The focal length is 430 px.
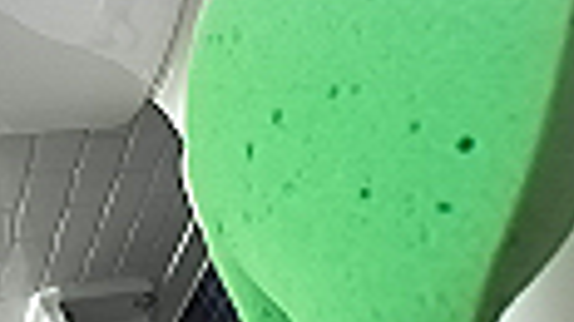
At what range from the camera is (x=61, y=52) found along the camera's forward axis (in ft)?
1.47

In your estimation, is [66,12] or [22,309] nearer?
[66,12]

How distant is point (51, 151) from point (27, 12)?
1.226 feet

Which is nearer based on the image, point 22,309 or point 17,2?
point 17,2

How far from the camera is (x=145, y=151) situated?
0.86 meters

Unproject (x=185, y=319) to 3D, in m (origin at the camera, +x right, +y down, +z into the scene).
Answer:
(-0.305, 0.478, 1.282)

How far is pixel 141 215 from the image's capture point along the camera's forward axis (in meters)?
0.97

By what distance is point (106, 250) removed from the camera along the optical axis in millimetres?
959

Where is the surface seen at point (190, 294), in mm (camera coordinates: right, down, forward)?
(-288, 400, 1274)

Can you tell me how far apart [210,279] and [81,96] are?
811mm

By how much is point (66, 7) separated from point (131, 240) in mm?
673

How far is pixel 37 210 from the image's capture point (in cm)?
77.9

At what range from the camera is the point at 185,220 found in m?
1.08

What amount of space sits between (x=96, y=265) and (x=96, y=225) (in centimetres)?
12.9

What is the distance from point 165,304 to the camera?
48.87 inches

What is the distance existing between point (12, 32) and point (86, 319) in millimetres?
802

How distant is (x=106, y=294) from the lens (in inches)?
39.32

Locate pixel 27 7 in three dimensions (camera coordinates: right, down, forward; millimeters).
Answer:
(-246, -145, 407)

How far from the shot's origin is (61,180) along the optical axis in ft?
2.54

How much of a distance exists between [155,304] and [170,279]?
0.09 metres
